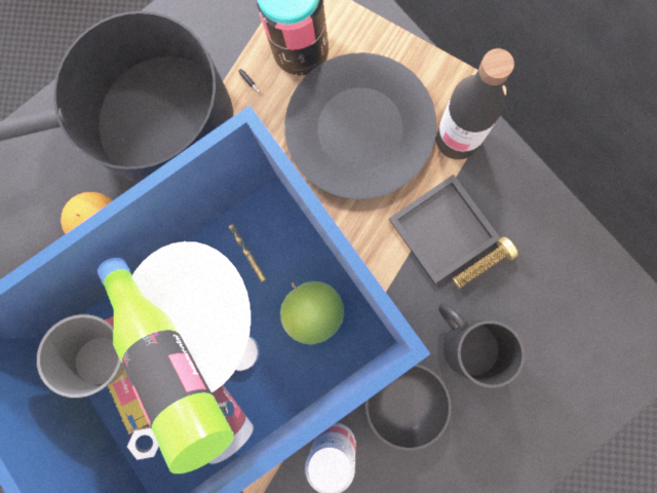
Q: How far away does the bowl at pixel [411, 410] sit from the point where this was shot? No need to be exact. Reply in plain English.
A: From the lens, the bowl at pixel [411, 410] is about 740 mm away.
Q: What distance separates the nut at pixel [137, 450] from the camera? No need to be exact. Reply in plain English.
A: From the viewpoint of this photo, the nut at pixel [137, 450] is 663 mm away.
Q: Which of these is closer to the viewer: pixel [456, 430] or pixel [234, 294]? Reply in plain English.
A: Checking pixel [456, 430] against pixel [234, 294], the one with less depth is pixel [234, 294].
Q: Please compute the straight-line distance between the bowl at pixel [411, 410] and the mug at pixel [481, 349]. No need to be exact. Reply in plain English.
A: The bowl at pixel [411, 410] and the mug at pixel [481, 349] are 120 mm apart.
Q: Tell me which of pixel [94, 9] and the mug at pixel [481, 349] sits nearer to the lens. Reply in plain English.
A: Between pixel [94, 9] and the mug at pixel [481, 349], the lens is nearest to the mug at pixel [481, 349].
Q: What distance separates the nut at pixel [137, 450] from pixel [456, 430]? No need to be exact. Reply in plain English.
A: The actual distance between the nut at pixel [137, 450] and pixel [456, 430] is close to 390 mm.
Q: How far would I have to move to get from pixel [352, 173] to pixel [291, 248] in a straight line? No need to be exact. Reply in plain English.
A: Pixel [352, 173] and pixel [291, 248] are 131 mm apart.
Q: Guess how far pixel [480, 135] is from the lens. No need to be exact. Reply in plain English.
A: The estimated depth of pixel [480, 135] from the camera is 683 mm.
